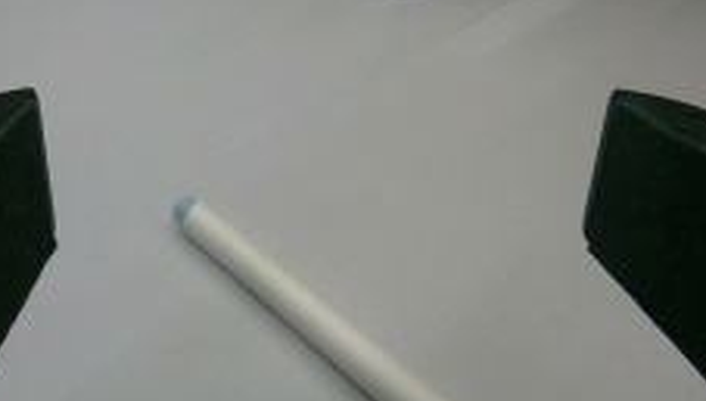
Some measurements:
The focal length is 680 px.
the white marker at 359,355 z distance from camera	202 millimeters
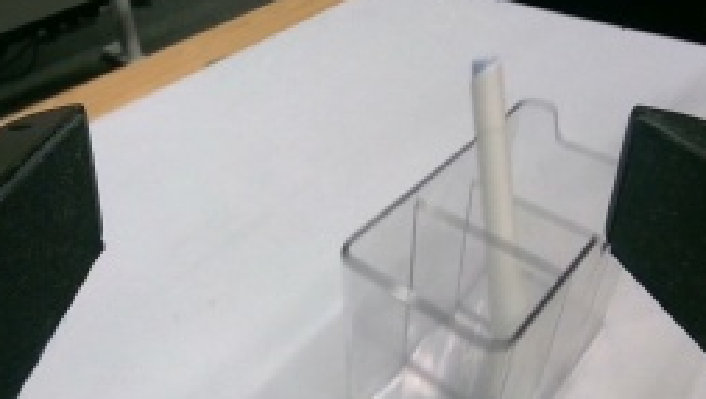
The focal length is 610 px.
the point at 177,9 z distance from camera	2341 millimeters
